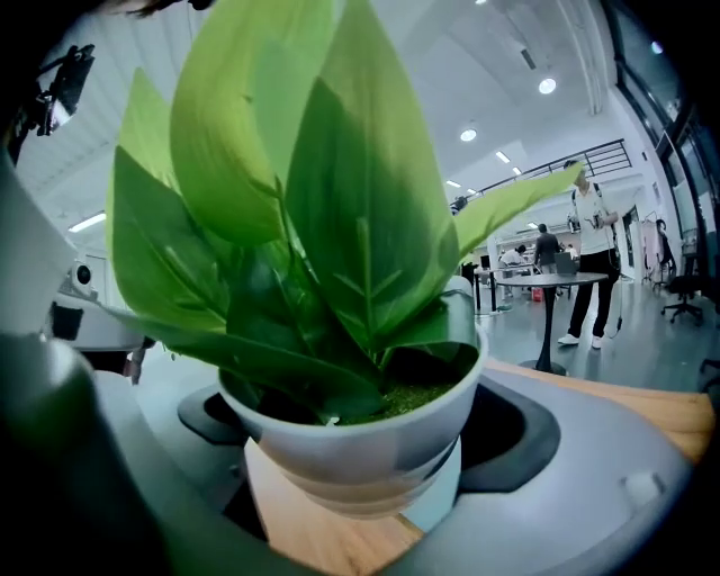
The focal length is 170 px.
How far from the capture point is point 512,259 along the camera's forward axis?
315.2 cm

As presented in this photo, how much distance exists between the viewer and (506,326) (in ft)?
6.172

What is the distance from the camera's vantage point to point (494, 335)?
1.725 metres

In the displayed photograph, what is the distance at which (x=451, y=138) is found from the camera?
408.2cm

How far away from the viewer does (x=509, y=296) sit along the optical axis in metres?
3.309

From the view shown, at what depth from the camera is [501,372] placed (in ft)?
1.546

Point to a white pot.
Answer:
(361,444)
